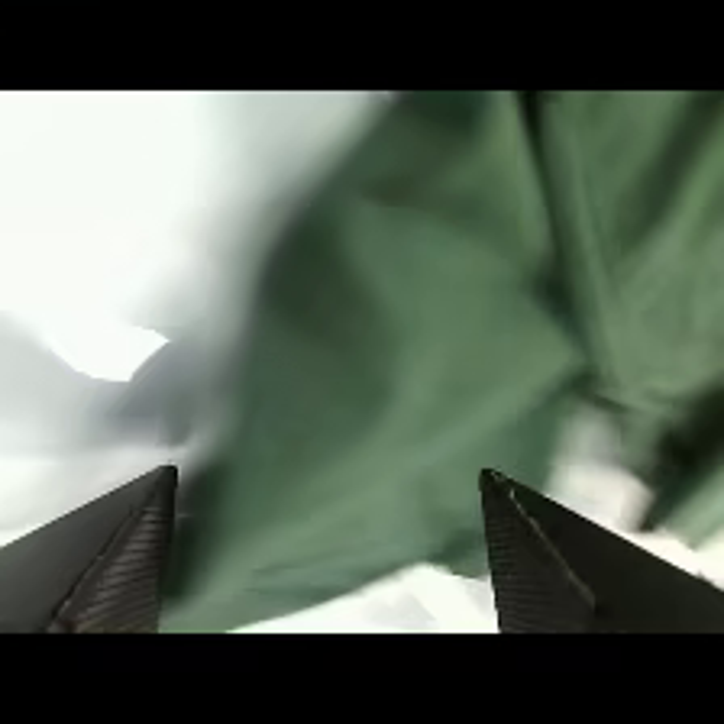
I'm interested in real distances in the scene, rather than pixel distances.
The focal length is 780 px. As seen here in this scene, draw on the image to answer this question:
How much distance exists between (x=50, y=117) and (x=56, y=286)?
3.2cm

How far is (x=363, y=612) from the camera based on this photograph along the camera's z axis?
0.304 m

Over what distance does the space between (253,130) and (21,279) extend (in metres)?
0.051

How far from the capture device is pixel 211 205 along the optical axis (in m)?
0.153

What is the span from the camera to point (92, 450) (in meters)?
0.174

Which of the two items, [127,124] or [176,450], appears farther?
[176,450]

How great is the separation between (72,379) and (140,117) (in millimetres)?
56

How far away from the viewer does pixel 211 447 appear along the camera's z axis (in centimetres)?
19.3

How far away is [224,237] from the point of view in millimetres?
159

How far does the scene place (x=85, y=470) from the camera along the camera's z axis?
176 mm

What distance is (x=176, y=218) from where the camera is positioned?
0.150 meters

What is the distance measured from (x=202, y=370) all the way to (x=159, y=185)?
4.6 cm

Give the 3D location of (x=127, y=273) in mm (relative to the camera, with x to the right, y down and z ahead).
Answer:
(-41, -20, 152)

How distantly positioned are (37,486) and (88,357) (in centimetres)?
3.5

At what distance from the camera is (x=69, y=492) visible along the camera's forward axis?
17.8cm

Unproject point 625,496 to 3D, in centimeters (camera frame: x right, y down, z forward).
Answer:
(13.8, 5.8, 37.1)

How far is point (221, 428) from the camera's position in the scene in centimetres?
19.1

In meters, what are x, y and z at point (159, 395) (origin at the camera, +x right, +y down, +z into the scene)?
(-0.040, 0.005, 0.174)

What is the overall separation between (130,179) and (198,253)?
2.2cm
